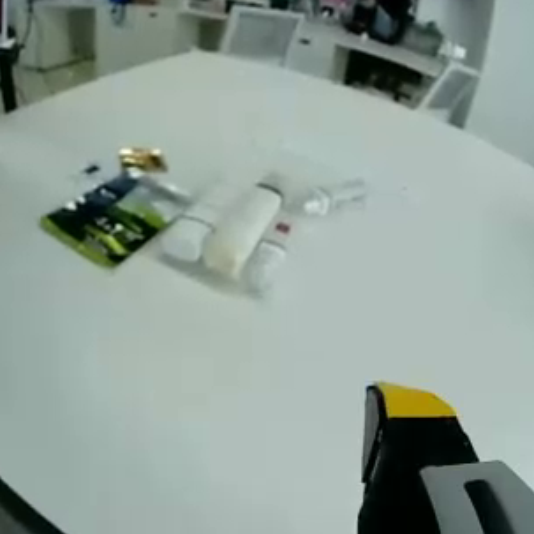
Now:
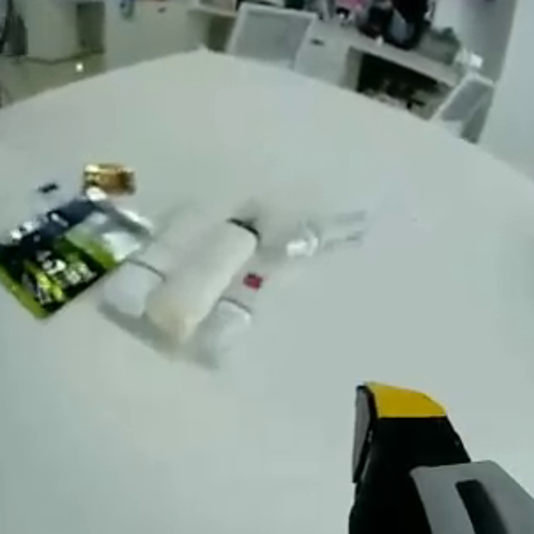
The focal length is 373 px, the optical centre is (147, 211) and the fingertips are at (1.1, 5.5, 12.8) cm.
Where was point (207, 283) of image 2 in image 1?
[248, 230]
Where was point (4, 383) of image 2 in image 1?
[81, 321]
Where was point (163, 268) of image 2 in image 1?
[211, 221]
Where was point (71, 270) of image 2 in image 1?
[128, 230]
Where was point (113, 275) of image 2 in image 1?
[167, 231]
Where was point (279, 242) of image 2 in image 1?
[298, 202]
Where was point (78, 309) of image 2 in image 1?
[140, 259]
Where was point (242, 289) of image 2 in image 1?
[276, 234]
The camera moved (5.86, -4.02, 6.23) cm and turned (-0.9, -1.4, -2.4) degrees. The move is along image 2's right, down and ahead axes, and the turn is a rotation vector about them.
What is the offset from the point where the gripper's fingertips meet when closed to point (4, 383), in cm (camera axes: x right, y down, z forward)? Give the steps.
Match in image 1: (81, 321)
Lens distortion: too large to triangulate
Estimated depth ≈ 24.2 cm
Right of the camera ≈ -10.6 cm
Down from the camera ≈ 12.8 cm
From the fingertips = (right, down, depth) - fingertips = (-10.6, 12.8, 24.2) - (1.1, 5.5, 12.8) = (-11.7, 7.3, 11.4) cm
If I closed now, would that point be between the fingertips? no
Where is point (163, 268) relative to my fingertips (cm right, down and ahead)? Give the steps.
Match in image 1: (211, 221)
Lens distortion: small
With the camera's turn undone = (211, 221) rotated by (0.9, 1.4, 2.4) degrees = (220, 218)
Shift in x = 220 - 163 = 57 px
Pixels from centre = 220 - 147 = 73 px
Depth = (focal length * move right - pixels from centre * move ahead) / shift = (373 * 5.86 - 73 * 6.23) / 57 = (2185.78 - 454.79) / 57 = 1730.99 / 57 = 30.4 cm
Right of the camera = (x - centre x) * depth / focal length = (163 - 147) * 30.4 / 373 = 1.3 cm
Down from the camera = (y - centre y) * depth / focal length = (268 - 211) * 30.4 / 373 = 4.6 cm
From the fingertips = (right, down, depth) - fingertips = (1.3, 4.6, 30.4) - (1.1, 5.5, 12.8) = (0.2, -0.9, 17.6) cm
If I closed now, would that point be between the fingertips? no
